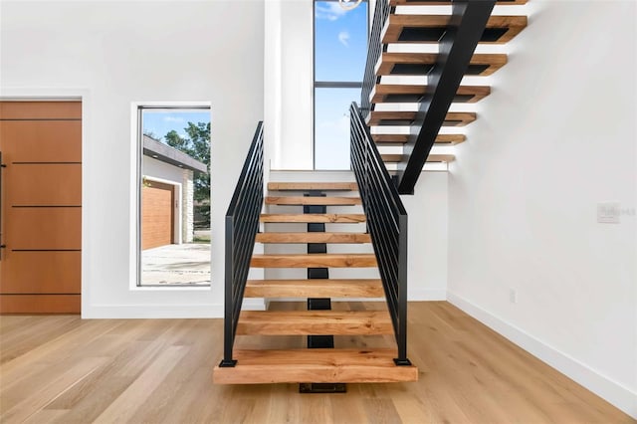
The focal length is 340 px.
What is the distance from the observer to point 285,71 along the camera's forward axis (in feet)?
20.9

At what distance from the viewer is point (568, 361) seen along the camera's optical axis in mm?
2340

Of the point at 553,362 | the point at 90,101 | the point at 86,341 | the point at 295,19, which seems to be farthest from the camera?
the point at 295,19

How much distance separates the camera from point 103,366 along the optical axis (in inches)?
98.6

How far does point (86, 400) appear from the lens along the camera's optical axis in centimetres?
205

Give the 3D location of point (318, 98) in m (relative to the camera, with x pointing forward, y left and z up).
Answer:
(6.54, -0.01, 2.17)

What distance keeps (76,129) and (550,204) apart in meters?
4.71

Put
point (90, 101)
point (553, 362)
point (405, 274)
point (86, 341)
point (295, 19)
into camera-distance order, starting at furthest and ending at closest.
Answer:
1. point (295, 19)
2. point (90, 101)
3. point (86, 341)
4. point (553, 362)
5. point (405, 274)

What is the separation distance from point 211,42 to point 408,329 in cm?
363

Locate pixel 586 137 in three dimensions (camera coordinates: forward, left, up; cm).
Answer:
(223, -174, 48)

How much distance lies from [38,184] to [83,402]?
2909 millimetres

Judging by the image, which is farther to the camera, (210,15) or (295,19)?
(295,19)

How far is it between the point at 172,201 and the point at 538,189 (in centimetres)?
367

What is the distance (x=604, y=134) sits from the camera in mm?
2100

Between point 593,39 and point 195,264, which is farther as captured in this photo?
point 195,264

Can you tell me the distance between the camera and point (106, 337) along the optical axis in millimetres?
3100

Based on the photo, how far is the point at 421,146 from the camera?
343cm

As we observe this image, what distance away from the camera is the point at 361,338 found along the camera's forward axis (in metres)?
3.01

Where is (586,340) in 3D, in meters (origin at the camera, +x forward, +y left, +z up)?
(2.22, -1.74, -0.83)

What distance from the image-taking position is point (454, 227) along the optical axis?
13.8ft

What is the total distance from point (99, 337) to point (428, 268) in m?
3.63

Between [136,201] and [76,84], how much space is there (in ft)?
4.64

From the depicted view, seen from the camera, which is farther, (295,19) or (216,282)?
(295,19)
